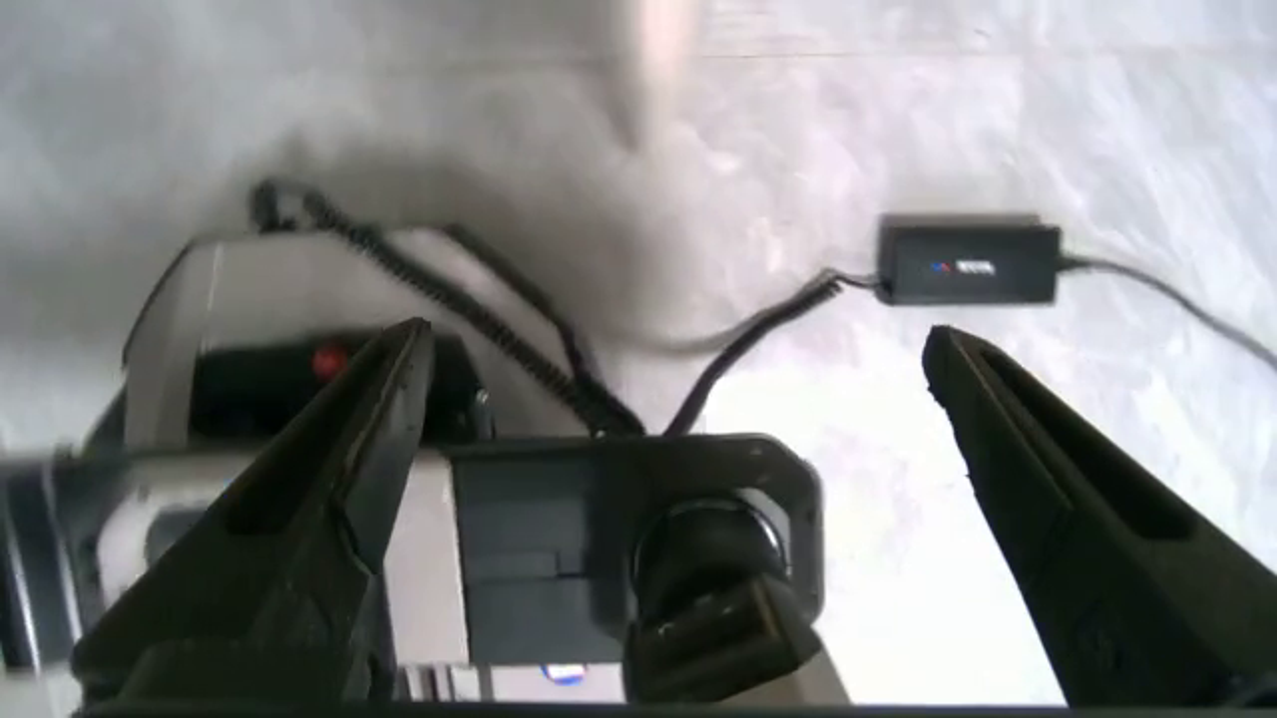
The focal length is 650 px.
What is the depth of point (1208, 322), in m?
0.847
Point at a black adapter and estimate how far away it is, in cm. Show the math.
Location: (954, 260)
Endpoints: (878, 260), (1060, 260)
Size in the image = 1060 − 878 = 182 px
Real size ≈ 22.3 cm
Distance = focal length × real size / size in the image = 650 × 22.3 / 182 = 79.6 cm
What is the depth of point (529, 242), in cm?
84.0
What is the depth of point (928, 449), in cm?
89.0
